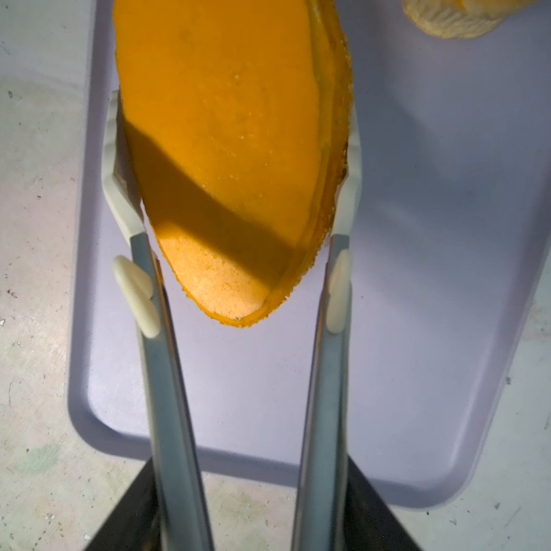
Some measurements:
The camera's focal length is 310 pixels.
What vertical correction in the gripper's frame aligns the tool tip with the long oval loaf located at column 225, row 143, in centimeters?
up by 8.1 centimetres
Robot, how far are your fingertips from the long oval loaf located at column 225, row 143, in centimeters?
about 9.5 centimetres
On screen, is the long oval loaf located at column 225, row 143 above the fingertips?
yes
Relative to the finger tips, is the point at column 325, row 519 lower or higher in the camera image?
lower
